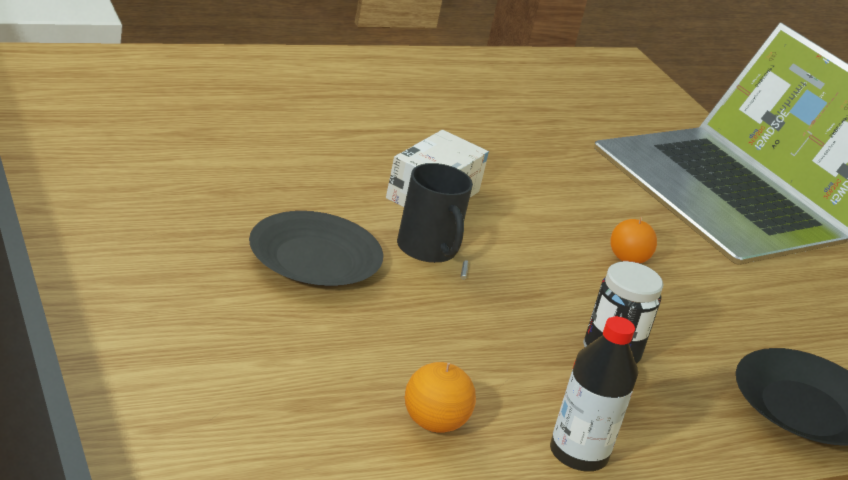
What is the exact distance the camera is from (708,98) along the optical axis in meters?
4.438

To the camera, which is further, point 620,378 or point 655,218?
point 655,218

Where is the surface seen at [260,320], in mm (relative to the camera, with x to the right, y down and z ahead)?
(-187, 92, 1578)

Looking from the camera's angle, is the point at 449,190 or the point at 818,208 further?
the point at 818,208

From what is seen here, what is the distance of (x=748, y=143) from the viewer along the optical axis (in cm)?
216.2

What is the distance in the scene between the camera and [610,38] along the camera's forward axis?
15.468 feet

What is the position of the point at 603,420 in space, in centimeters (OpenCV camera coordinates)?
(18.5, 18.6, 142.4)

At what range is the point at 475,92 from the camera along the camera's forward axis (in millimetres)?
2208

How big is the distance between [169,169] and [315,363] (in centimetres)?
43.2

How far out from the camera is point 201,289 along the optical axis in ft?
5.273

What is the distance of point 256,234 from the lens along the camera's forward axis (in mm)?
1694

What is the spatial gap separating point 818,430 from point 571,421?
343 millimetres

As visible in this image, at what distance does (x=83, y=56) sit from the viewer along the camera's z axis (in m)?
2.053

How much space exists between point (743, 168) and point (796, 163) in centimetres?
8.0

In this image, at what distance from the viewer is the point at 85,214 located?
1694 mm

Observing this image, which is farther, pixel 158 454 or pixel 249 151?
pixel 249 151

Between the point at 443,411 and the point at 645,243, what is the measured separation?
0.500 m

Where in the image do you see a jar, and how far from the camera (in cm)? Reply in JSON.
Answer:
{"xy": [628, 301], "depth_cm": 158.3}
